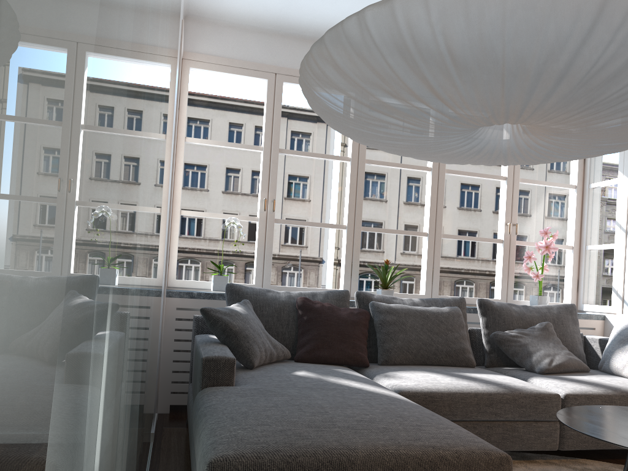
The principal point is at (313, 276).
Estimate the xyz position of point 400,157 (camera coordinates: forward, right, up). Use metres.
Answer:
(54.05, 8.59, 11.86)

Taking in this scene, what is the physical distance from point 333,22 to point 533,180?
7.00ft

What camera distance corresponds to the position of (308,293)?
355 cm

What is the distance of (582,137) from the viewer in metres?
1.81

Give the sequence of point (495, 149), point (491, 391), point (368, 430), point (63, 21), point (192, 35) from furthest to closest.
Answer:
point (192, 35) → point (491, 391) → point (495, 149) → point (368, 430) → point (63, 21)

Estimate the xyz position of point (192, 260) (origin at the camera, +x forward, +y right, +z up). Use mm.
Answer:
(59647, -13389, 1754)

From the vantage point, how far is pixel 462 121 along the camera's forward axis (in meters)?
1.72

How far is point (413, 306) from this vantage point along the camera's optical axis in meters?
3.58

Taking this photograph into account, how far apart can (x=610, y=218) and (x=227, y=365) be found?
57.5 metres

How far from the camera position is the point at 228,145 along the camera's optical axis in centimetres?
400

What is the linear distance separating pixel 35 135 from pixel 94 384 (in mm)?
354

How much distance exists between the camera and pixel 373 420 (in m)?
1.90

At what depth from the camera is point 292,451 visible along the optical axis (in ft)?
5.19

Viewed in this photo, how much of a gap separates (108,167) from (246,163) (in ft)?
198

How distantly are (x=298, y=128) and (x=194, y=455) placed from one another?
2312 inches

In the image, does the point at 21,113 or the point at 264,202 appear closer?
the point at 21,113

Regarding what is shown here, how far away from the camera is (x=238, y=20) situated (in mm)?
3940

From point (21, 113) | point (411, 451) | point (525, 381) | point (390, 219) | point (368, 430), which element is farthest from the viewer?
point (390, 219)

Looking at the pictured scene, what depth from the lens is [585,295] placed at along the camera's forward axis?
52.7ft

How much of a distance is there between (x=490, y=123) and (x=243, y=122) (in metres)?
60.2

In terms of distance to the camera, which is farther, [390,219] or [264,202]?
[390,219]

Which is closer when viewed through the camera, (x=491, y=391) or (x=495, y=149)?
(x=495, y=149)

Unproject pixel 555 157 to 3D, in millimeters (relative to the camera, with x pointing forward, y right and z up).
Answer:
(2079, 928, 456)
